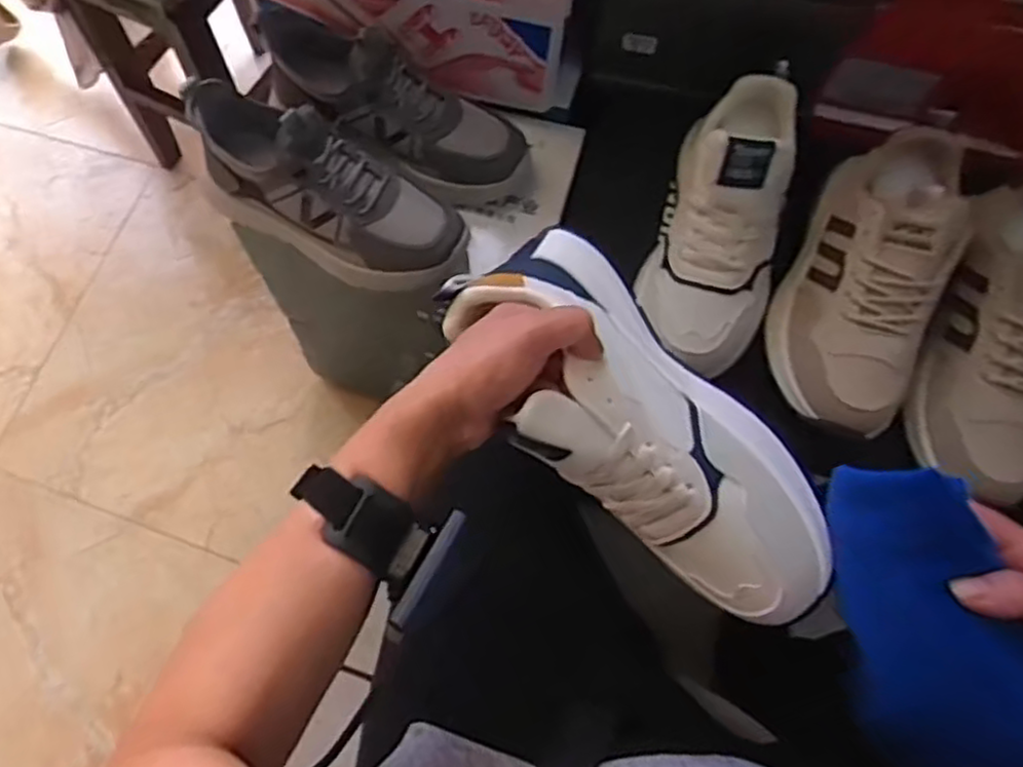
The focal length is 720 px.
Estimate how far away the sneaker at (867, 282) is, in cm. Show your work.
Edges: (926, 128), (809, 421)
True size across the line of sight: about 24.9 cm
Size in pixels = sqrt((926 - 809)^2 + (421 - 128)^2) = 315 px
Distance from the camera = focal length * true size / size in pixels = 720 * 24.9 / 315 = 56.9 cm
